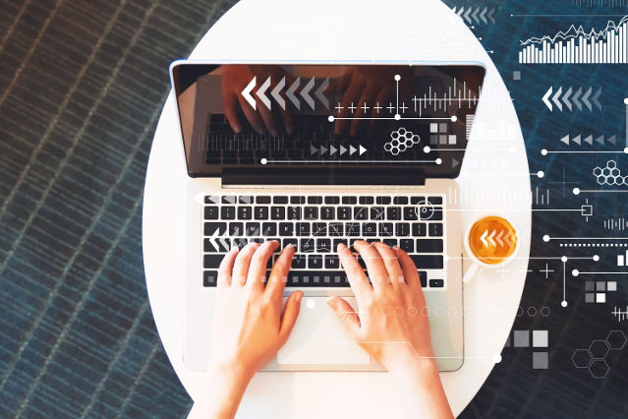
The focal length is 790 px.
Actual length of the laptop keyboard, please. (Unit: centimetres) Roughly is fine. -> roughly 27 centimetres
Estimate the physical length of the white mug from the picture. (Unit: centimetres) Roughly is fine. -> roughly 8 centimetres
In three-dimensional space, how far apart are the laptop at pixel 326,188 and the white mug at pixel 489,242? (Unit: centimetres) Roughly is fine. -> roughly 19 centimetres
Estimate the laptop trackpad's real width, not how big it looks in the image. (Unit: centimetres) Roughly is fine. -> roughly 9 centimetres
